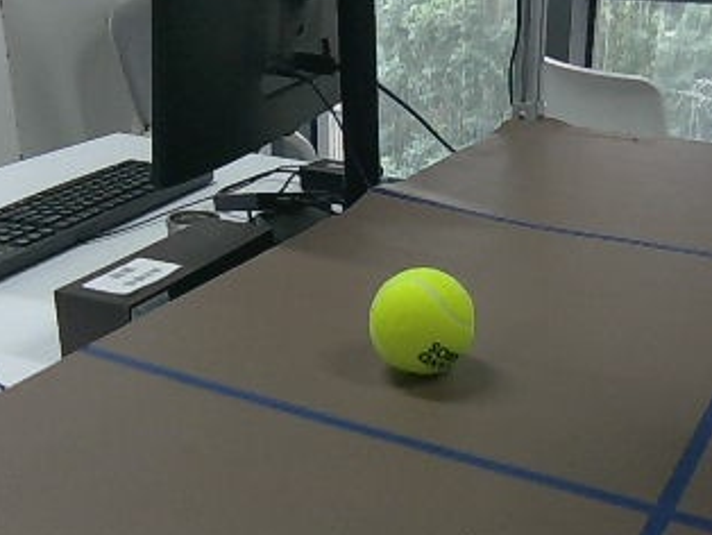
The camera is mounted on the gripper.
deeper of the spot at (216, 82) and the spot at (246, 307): the spot at (216, 82)
